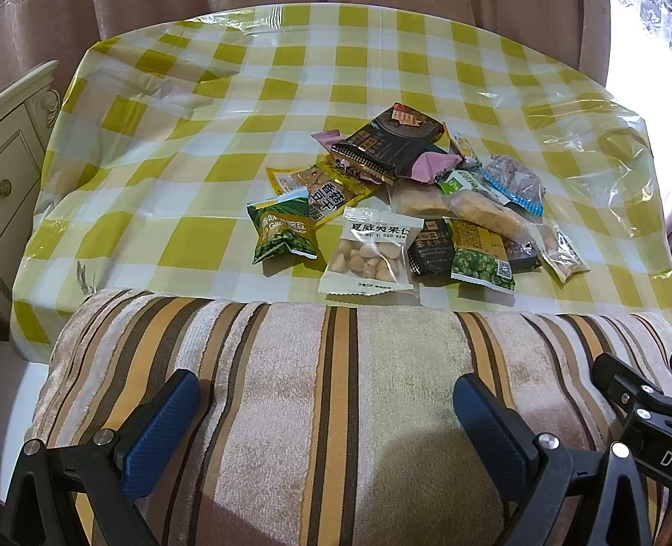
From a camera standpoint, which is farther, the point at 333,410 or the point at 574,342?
the point at 574,342

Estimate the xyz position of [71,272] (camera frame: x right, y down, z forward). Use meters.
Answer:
(-0.240, -0.004, 0.197)

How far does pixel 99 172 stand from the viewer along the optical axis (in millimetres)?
295

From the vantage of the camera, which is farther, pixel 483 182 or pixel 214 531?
pixel 483 182

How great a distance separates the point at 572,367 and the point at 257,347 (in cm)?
14.9

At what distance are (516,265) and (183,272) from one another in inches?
10.29

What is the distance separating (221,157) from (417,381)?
30.5cm

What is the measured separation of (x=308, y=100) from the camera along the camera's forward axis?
0.409 m

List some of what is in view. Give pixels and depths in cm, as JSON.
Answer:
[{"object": "yellow-green pea packet", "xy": [481, 254], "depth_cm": 19.5}, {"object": "striped cushion", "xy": [331, 414], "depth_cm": 9.7}, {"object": "white nut packet", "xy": [371, 253], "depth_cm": 20.4}, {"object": "yellow-checked tablecloth", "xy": [183, 110], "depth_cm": 37.1}, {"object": "green pea packet", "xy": [284, 235], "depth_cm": 20.7}, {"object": "long black packet", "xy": [388, 142], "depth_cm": 24.9}]

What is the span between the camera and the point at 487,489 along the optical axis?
2.86 inches

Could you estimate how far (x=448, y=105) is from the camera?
16.59 inches

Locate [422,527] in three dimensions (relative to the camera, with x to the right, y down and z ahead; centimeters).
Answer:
(2.8, 7.8, 6.6)

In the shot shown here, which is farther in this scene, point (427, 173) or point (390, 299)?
point (427, 173)

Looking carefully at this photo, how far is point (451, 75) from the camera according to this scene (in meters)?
0.440

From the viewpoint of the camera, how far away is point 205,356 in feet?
0.364

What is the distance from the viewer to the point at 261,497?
7.3cm

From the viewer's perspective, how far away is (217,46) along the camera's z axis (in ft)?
1.379

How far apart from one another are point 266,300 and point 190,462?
0.127 m
